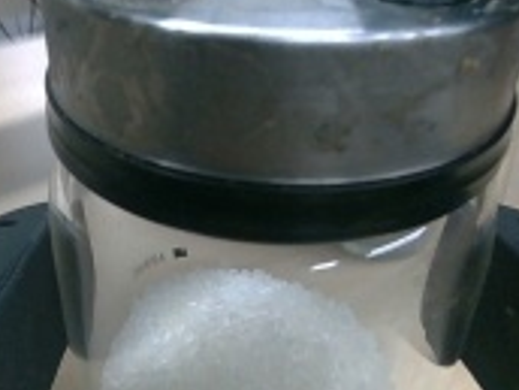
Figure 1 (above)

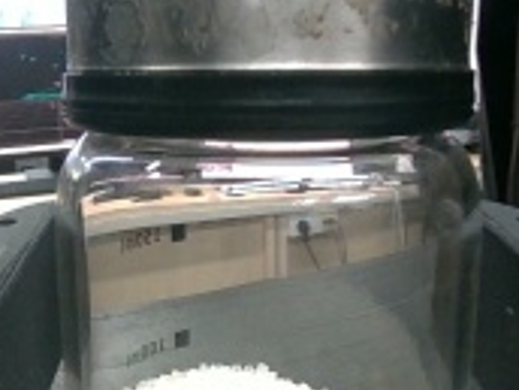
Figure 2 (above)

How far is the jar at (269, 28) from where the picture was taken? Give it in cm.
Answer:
6.9
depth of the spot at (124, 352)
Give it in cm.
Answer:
7.7
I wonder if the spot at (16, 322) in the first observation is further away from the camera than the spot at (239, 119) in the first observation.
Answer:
yes
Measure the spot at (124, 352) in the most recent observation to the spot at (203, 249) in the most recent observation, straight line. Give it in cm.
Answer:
1.7
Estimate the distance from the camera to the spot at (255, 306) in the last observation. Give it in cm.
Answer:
7.2
